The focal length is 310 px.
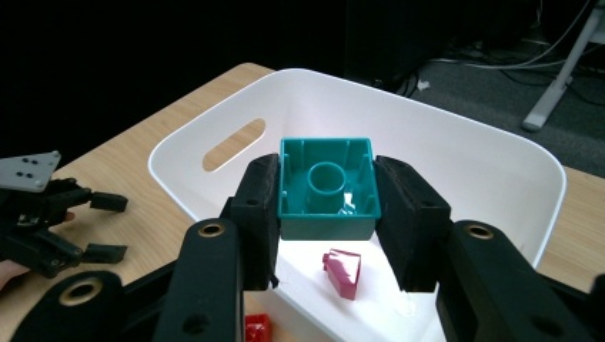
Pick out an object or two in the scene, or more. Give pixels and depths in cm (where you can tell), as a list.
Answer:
- magenta block (343, 274): 27.6 cm
- teal block (328, 188)
- bin (428, 107): 24.5 cm

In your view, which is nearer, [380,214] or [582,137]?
[380,214]

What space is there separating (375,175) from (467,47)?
2209mm

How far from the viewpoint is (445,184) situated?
0.891 feet

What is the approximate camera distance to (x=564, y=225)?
12.43 inches

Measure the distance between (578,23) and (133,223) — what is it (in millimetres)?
2095

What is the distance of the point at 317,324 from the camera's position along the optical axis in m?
0.141

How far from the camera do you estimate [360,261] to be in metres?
0.284

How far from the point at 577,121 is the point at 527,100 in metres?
0.225

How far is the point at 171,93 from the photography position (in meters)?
1.001

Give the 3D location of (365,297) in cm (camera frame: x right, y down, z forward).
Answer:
(6.0, 11.8, 28.9)

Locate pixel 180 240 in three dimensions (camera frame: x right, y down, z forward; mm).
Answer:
(-144, 82, 367)

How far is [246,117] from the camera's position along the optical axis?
1.031ft

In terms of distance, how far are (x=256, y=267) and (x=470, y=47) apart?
2250 mm

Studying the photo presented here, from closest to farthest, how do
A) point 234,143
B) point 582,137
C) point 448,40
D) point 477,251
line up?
point 477,251 < point 234,143 < point 582,137 < point 448,40

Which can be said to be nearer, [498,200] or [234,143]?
[498,200]

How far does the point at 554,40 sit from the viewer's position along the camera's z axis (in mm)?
1621

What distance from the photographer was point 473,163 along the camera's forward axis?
0.795 feet
